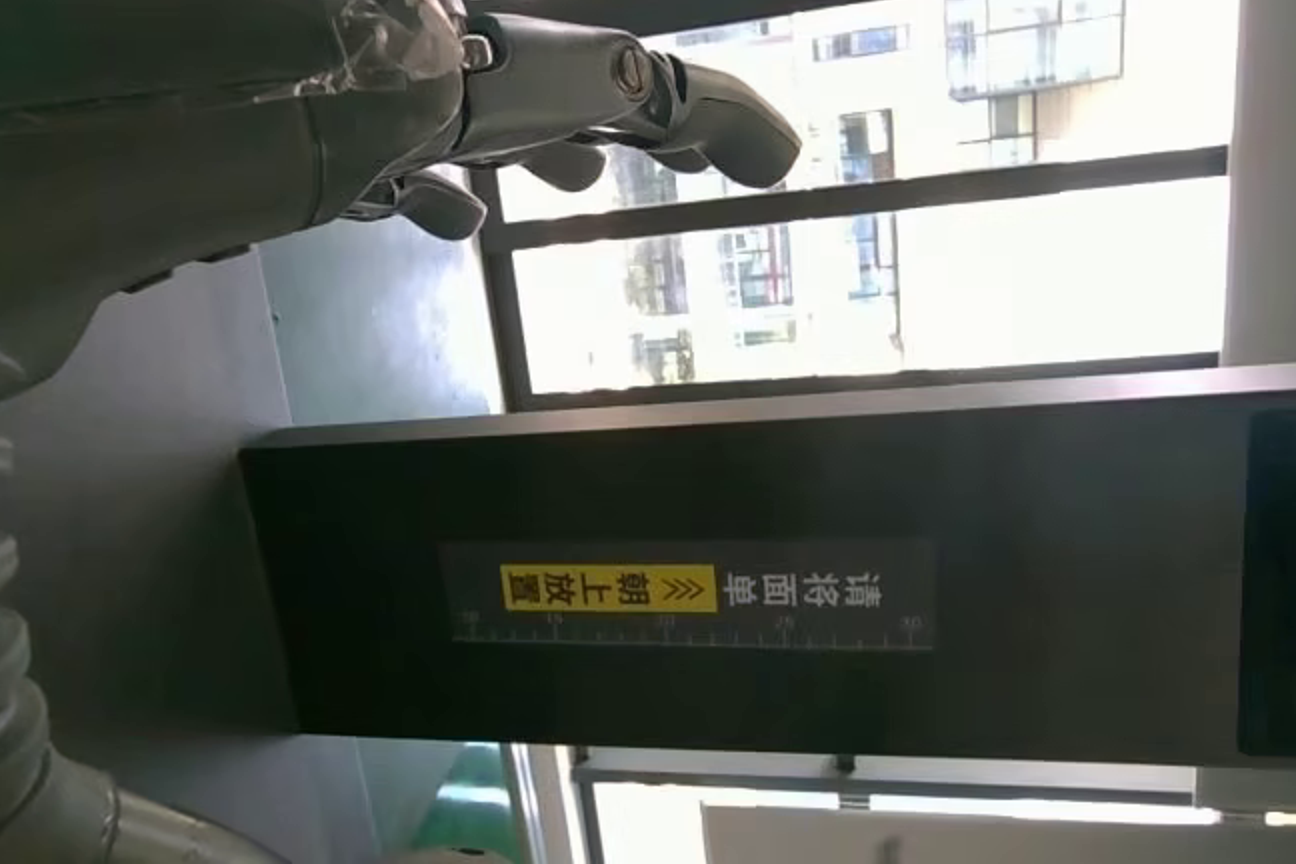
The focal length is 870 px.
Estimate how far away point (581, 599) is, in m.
0.372
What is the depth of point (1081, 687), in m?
0.332
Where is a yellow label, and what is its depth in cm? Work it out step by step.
Pixel: (693, 589)
Edges: (502, 587), (716, 587)
Size in the image = 716 - 502 = 214 px
True size ~ 9.3 cm
Depth = focal length * true size / size in the image = 870 * 9.3 / 214 = 37.8 cm
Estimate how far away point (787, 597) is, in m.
0.351
